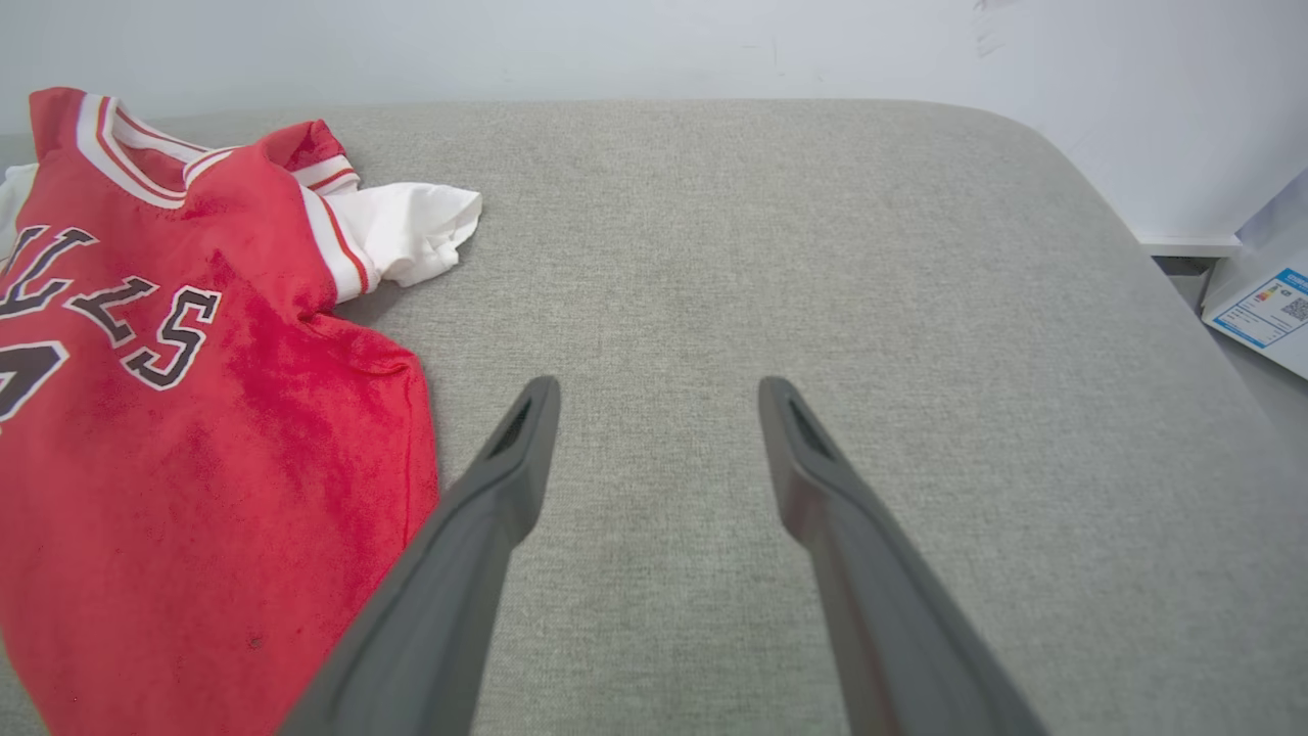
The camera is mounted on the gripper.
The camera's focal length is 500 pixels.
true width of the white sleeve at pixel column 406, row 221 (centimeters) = 6.2
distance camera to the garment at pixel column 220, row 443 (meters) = 0.183
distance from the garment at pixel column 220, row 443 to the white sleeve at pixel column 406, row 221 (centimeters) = 12.0
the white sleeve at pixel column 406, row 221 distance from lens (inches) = 9.3
